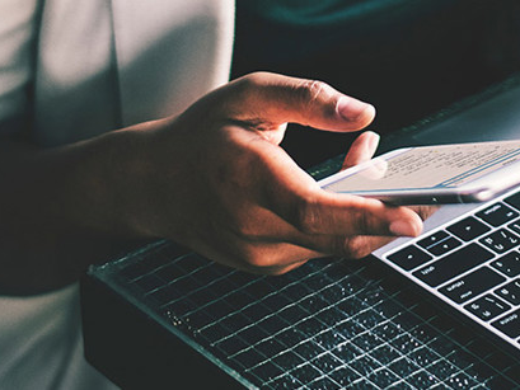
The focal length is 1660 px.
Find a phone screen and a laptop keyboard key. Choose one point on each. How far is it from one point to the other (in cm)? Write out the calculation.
Phone screen: pixel (439, 164), depth ≈ 80.1 cm
Laptop keyboard key: pixel (453, 264), depth ≈ 85.8 cm
Difference in the image plane ≈ 5.1 cm
Depth difference = 85.8 − 80.1 = 5.7 cm
Straight-line distance = √(difference in the image plane² + depth difference²) = √(5.1² + 5.7²) = 7.6 cm
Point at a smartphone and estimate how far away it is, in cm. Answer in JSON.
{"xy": [457, 170], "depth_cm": 77.4}
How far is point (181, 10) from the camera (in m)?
0.963
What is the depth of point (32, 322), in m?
0.998
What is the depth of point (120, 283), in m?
0.842
